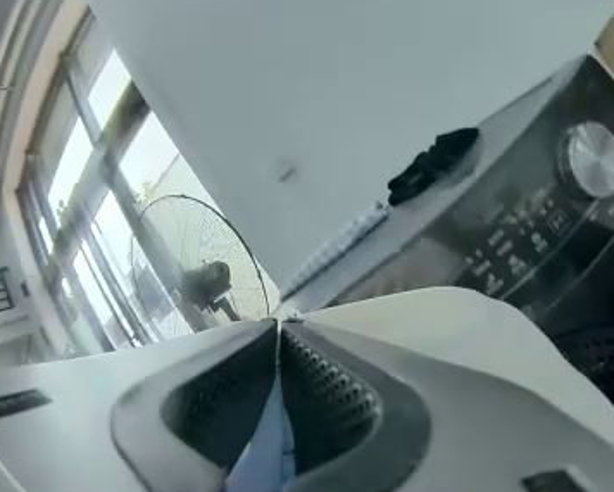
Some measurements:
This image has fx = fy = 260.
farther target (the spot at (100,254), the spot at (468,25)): spot at (100,254)
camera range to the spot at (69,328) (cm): 272
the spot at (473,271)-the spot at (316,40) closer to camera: spot at (473,271)
